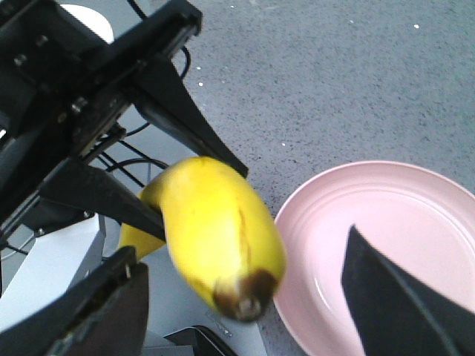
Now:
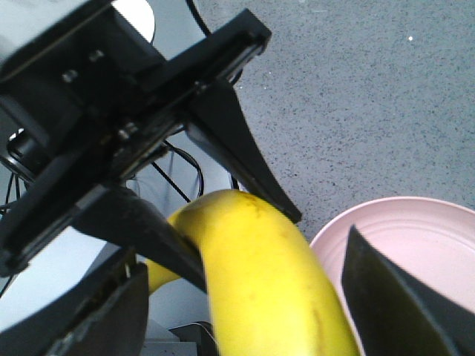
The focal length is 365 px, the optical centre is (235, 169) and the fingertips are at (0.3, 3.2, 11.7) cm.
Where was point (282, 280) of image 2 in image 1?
[216, 195]
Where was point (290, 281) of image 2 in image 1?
[222, 195]
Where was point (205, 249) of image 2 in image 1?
[163, 201]
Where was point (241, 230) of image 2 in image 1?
[189, 177]
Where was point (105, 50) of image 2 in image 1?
[49, 34]
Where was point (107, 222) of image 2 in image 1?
[73, 188]
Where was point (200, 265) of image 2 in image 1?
[160, 219]
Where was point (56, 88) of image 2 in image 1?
[10, 74]
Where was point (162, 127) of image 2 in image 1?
[113, 104]
